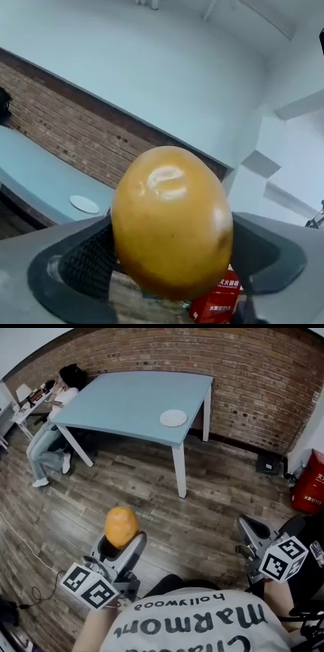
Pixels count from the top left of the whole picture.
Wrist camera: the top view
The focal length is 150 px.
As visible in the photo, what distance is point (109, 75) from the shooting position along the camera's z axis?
1211 mm

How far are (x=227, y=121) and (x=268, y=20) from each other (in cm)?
136.6

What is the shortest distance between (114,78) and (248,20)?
1748 mm

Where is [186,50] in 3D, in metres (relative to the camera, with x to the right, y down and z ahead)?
(0.257, -1.211, 1.336)

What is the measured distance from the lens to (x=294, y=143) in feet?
4.957

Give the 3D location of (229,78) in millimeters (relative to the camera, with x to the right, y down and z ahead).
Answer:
(761, -926, 1419)

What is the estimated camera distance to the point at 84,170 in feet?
4.268

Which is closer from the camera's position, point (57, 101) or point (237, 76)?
point (57, 101)

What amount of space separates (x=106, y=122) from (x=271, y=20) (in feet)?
7.252

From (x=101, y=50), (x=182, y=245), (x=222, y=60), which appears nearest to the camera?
(x=182, y=245)

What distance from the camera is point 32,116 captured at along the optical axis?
1.203m

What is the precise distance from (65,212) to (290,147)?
2.238 m

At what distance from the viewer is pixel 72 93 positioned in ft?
4.198

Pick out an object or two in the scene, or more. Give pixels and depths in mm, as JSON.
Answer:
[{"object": "round orange fruit", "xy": [171, 222], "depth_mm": 67}]

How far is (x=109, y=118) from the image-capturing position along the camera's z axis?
52.94 inches

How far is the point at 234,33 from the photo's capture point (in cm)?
141.0

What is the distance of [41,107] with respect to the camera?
122.1cm

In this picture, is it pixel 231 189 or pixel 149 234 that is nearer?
pixel 149 234
